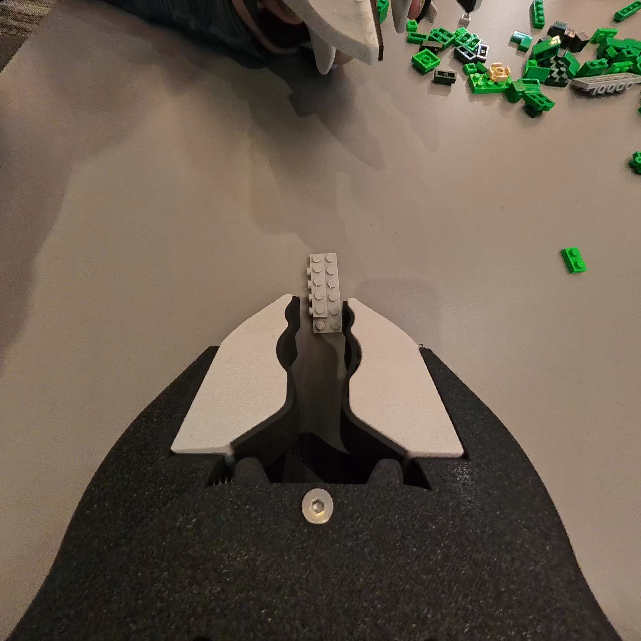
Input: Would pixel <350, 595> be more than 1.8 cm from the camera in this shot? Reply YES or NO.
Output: YES.
